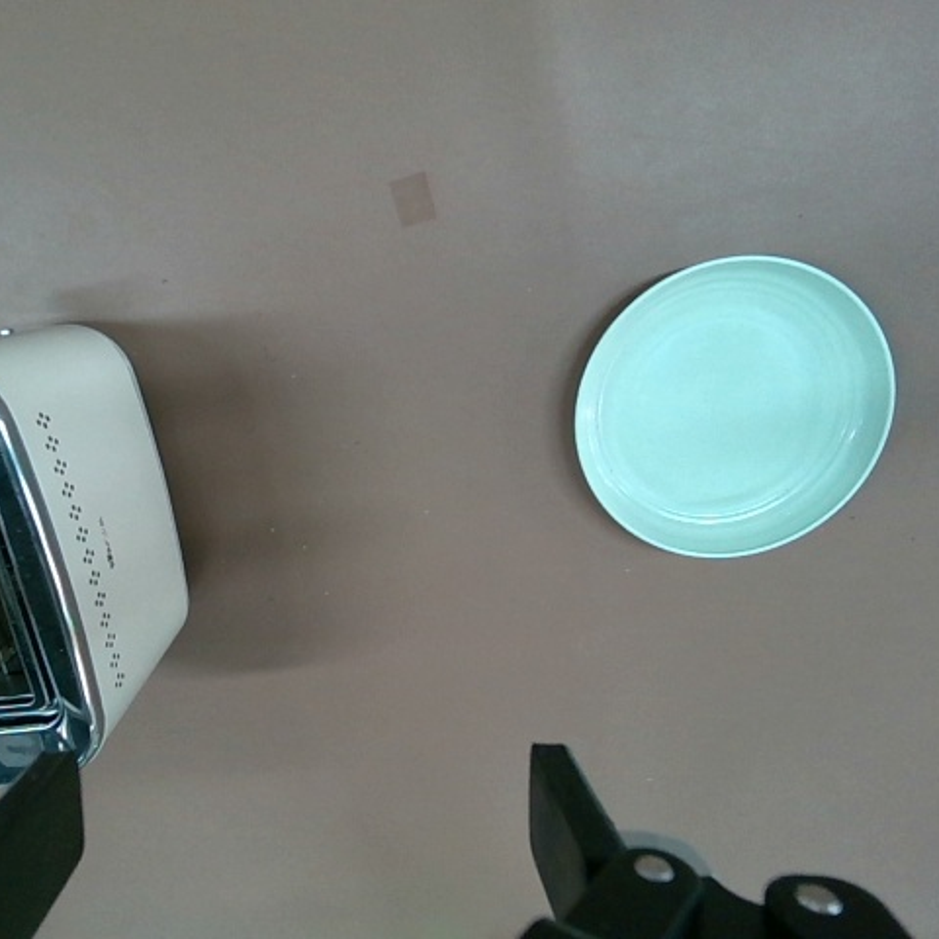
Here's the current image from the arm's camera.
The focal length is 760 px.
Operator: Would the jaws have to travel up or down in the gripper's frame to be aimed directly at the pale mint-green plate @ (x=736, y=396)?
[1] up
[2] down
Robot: 1
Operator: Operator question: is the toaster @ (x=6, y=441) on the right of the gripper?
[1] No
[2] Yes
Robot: 1
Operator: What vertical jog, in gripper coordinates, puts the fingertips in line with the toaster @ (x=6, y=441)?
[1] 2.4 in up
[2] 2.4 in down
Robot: 1
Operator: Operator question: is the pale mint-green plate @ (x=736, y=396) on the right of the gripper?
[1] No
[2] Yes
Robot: 2
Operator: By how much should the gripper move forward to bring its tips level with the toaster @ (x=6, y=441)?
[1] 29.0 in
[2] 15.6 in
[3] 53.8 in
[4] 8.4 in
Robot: 4
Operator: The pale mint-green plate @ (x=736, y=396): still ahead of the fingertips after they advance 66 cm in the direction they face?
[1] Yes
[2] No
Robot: 2
